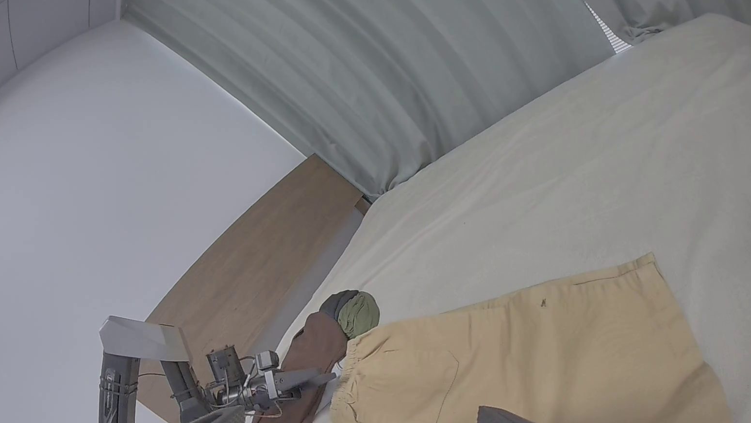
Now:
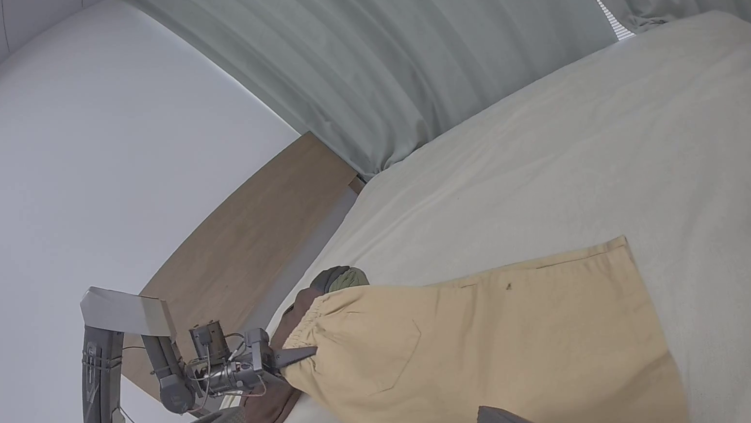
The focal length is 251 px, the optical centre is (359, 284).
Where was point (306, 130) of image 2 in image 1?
[311, 153]
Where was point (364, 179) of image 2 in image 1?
[369, 200]
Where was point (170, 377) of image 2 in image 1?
[189, 400]
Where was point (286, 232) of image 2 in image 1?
[293, 254]
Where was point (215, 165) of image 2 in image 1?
[223, 189]
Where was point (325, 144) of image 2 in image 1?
[330, 166]
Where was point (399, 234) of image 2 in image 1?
[407, 258]
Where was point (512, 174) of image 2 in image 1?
[518, 198]
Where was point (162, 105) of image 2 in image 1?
[169, 129]
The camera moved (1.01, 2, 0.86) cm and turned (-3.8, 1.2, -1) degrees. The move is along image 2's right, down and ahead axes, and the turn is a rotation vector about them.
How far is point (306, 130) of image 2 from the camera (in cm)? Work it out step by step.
Match in image 1: (311, 153)
Lens distortion: too large to triangulate
Estimated depth ≈ 130.8 cm
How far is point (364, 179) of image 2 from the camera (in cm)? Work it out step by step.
Match in image 1: (369, 200)
Lens distortion: small
With the camera's turn undone = (369, 200) rotated by (3.8, -1.2, 1) degrees = (366, 181)
Disparity in x = 366 - 364 = 2 px, too small to triangulate
Estimated depth ≈ 145.0 cm
